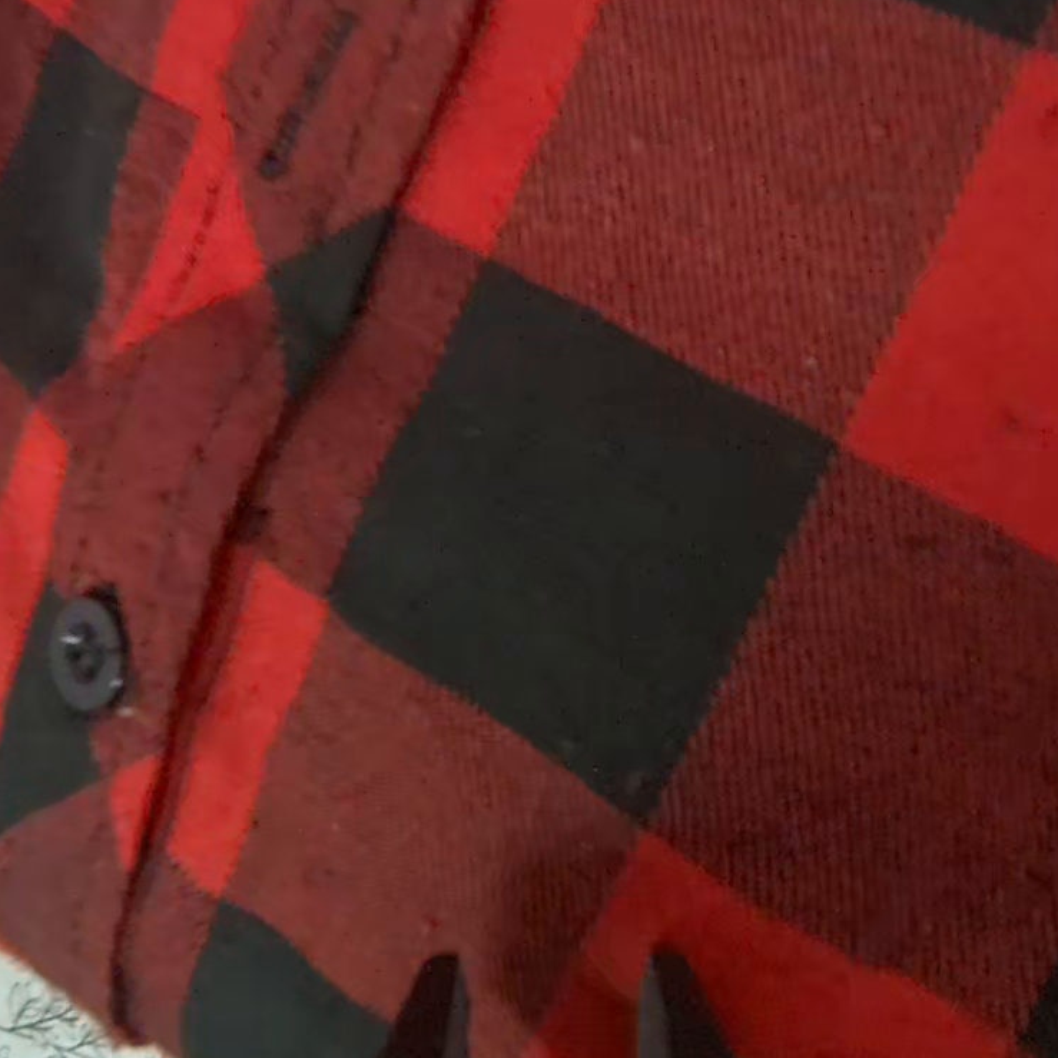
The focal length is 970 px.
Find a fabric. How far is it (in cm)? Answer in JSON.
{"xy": [918, 274], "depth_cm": 9.0}
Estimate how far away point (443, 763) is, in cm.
10.5
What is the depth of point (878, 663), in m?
0.092
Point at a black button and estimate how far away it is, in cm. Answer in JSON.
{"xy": [88, 649], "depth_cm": 11.1}
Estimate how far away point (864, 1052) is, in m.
0.093
